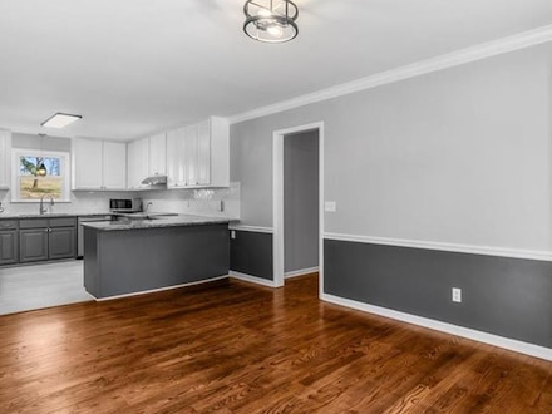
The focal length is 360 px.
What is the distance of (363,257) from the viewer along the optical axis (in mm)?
4016

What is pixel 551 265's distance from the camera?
2.64m

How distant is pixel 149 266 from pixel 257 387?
294 cm

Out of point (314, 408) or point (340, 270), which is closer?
point (314, 408)

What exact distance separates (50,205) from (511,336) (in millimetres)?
8233

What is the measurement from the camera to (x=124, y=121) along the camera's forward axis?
20.6 ft

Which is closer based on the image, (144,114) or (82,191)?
(144,114)

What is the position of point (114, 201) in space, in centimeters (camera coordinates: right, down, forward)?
(-351, -14, 836)

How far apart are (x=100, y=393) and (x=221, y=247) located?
10.6 feet

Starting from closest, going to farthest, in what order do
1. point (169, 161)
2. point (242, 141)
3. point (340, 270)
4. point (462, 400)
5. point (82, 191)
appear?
point (462, 400)
point (340, 270)
point (242, 141)
point (169, 161)
point (82, 191)

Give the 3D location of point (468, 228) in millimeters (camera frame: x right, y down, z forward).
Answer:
(1725, 195, 3106)

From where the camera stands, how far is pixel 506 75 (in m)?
2.83

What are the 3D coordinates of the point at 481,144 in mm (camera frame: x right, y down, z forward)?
(1791, -542, 2990)

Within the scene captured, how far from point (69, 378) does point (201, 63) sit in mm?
2804

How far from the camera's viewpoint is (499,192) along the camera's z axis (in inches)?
114

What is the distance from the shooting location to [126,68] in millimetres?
3745

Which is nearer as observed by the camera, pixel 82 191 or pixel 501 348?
pixel 501 348

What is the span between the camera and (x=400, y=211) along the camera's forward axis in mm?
3629

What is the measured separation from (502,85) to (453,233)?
135 centimetres

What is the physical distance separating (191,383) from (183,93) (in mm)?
3365

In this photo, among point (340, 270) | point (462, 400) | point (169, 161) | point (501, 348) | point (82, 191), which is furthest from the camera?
point (82, 191)

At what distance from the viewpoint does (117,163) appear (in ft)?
27.4

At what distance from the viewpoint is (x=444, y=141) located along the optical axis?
3.24 meters
